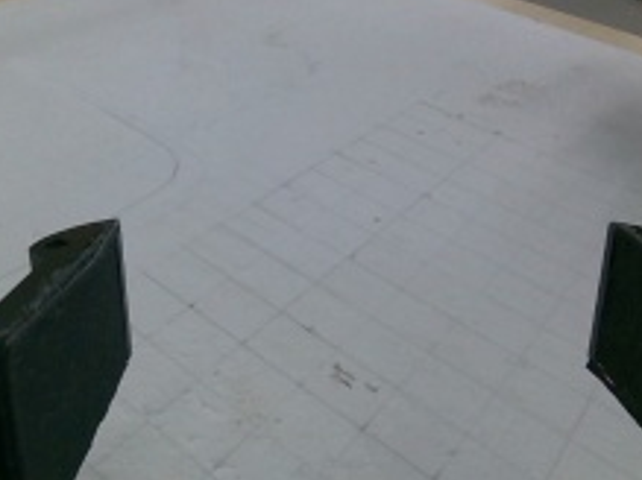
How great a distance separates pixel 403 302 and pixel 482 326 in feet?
0.093

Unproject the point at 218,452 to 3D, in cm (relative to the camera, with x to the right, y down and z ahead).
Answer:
(-2.8, 5.8, 17.5)

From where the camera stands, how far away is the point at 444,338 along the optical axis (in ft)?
0.716

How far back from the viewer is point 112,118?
305 mm

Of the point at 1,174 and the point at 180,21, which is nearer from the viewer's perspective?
the point at 1,174

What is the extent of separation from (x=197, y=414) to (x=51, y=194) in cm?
12.3

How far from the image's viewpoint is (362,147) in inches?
12.19

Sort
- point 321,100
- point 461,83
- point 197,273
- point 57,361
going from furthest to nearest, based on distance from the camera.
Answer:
point 461,83
point 321,100
point 197,273
point 57,361

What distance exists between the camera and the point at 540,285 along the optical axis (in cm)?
24.6

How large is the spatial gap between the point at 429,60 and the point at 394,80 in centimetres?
4.3

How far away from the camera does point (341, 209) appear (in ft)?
0.880

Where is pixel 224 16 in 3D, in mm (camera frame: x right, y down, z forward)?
(-65, -151, 423)

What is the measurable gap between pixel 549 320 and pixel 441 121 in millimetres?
144

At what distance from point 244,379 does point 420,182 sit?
0.136 metres

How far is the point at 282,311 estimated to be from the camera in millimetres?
219

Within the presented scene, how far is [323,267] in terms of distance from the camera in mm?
239

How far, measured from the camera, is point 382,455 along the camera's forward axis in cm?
18.1

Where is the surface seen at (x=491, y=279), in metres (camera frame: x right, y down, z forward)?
(0.065, 0.015, 0.245)

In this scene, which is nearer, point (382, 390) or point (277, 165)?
point (382, 390)

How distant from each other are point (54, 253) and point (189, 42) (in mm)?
323

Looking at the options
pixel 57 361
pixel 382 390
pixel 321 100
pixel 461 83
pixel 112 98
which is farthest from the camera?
pixel 461 83

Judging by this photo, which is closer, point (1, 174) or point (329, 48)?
point (1, 174)

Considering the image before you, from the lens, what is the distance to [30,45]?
1.170 ft
